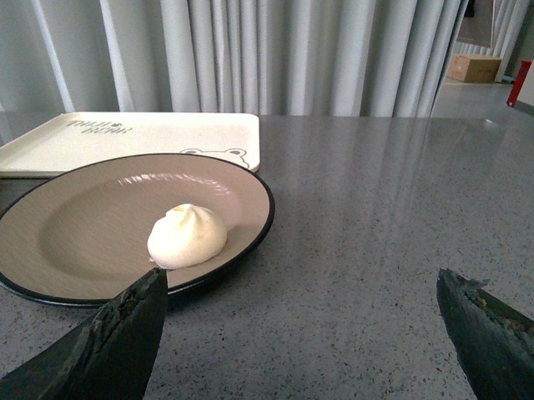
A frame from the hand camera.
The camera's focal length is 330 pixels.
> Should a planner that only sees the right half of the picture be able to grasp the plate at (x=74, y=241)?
no
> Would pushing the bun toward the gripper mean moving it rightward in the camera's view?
yes
